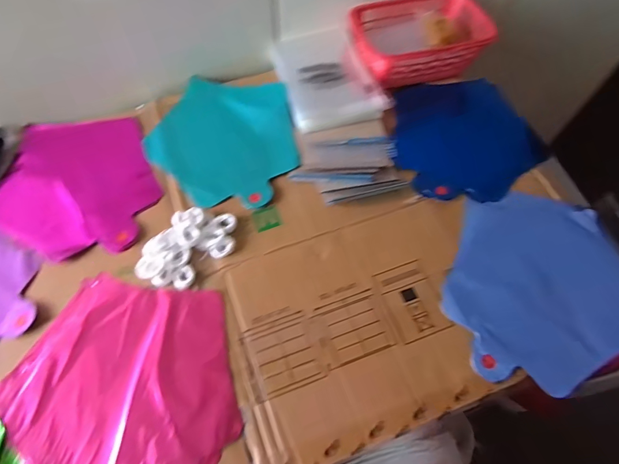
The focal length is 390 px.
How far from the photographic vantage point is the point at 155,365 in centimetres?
43.3

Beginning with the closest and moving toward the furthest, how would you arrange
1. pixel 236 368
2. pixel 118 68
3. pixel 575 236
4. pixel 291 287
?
pixel 236 368 < pixel 291 287 < pixel 575 236 < pixel 118 68

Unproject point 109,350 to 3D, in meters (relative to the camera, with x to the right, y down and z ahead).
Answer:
(-0.230, 0.136, 0.438)

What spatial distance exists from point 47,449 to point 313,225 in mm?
385

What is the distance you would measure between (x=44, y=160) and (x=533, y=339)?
713mm

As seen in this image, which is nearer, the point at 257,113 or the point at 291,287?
the point at 291,287

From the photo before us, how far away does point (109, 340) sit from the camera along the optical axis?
0.443 m

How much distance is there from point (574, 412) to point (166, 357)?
0.949 metres

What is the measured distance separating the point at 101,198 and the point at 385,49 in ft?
1.702

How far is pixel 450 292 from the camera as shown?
0.493 meters

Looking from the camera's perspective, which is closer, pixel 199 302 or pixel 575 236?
pixel 199 302

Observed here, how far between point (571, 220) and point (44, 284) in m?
0.700

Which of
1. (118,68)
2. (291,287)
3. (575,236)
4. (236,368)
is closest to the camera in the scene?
(236,368)

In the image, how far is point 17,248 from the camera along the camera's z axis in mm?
496

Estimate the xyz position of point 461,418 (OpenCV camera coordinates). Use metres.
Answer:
(0.451, 0.554, 1.174)

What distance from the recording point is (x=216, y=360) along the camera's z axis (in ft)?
1.446

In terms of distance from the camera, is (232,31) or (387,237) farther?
(232,31)

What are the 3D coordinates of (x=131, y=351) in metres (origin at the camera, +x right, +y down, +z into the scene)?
(-0.205, 0.137, 0.439)

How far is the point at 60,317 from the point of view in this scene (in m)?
0.456

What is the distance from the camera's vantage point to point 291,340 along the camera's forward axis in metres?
0.454

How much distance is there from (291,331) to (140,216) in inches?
10.32

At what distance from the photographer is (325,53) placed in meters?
0.675

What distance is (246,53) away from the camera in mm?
661
